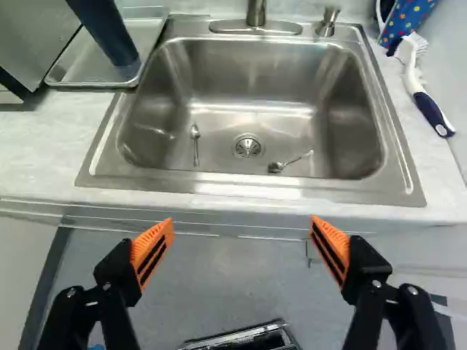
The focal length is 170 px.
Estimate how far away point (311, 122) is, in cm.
60.7
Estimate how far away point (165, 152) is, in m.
0.489
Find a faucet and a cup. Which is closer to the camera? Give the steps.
Faucet: pixel (255, 14), depth ~ 46.0 cm
Cup: pixel (110, 37), depth ~ 37.1 cm
Comparison: 37.1 < 46.0
Closer: cup
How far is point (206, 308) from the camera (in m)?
0.797
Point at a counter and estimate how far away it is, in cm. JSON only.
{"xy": [44, 153], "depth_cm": 35.0}
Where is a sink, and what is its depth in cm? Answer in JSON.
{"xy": [248, 65], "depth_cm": 54.3}
